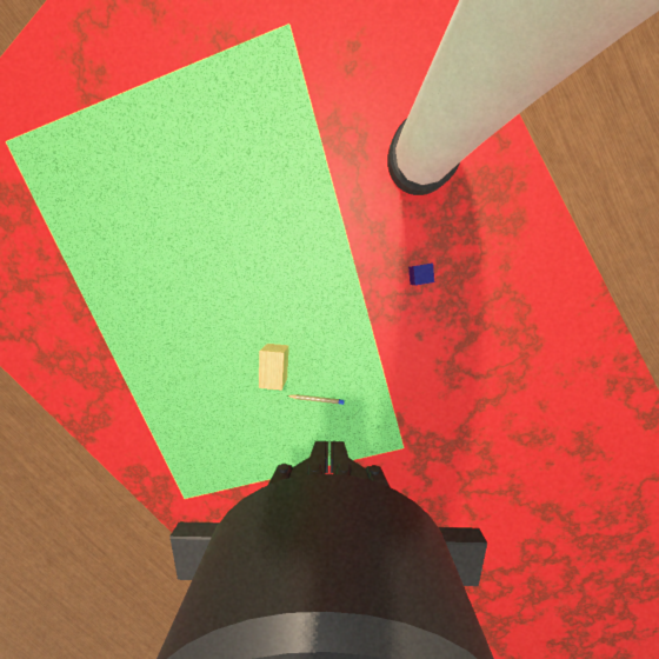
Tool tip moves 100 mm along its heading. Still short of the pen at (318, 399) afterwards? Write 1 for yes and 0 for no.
1
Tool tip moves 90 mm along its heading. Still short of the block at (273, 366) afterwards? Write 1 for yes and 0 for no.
1
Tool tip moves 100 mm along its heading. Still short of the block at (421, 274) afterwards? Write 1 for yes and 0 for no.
1
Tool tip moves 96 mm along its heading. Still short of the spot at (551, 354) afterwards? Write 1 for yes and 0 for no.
1
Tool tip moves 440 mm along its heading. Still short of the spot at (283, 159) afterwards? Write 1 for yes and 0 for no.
0
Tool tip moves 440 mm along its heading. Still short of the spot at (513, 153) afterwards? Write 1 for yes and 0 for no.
0
